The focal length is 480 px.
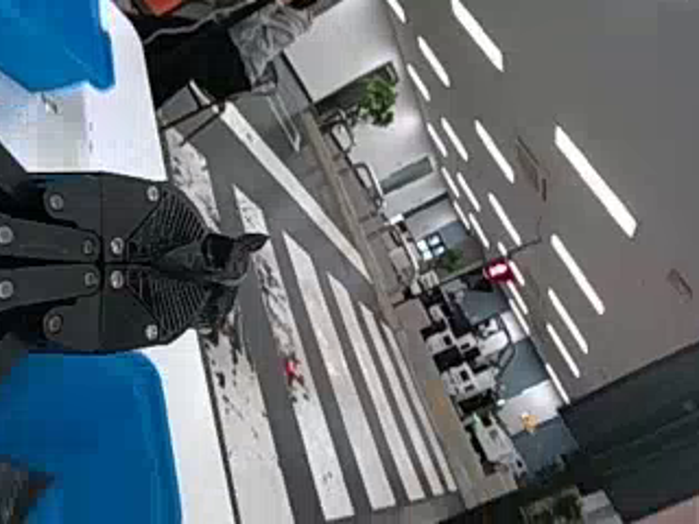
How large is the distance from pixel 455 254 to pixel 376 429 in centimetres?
500.9

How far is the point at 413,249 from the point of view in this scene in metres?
8.097

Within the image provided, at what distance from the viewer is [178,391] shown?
1.599 feet

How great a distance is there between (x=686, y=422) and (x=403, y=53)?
24.878 ft

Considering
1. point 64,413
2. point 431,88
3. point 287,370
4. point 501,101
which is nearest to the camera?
point 64,413

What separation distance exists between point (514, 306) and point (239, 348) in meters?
8.112

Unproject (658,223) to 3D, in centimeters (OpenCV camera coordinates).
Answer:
(243.9, -30.2, 366.7)

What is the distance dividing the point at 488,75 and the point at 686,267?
3475 millimetres

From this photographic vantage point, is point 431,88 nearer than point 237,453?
No

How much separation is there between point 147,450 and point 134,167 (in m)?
0.427

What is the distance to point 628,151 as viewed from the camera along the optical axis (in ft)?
11.914

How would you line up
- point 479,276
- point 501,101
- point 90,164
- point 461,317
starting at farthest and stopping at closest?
point 461,317
point 479,276
point 501,101
point 90,164

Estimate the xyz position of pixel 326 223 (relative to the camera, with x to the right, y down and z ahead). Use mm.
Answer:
(-289, -488, 6060)

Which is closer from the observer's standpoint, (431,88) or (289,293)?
(289,293)

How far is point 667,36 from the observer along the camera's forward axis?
8.750 ft

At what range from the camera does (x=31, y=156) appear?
17.91 inches

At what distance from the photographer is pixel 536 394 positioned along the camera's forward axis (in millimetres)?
9532

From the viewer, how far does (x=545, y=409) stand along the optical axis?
9.552m

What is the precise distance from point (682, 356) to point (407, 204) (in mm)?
7077

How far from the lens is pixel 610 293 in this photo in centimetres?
543.9

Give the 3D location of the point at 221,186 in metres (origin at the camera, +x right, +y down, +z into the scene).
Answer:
(-0.853, -0.505, 3.186)

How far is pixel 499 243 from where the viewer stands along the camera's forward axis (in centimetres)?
816.5

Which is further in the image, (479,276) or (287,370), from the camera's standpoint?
(479,276)
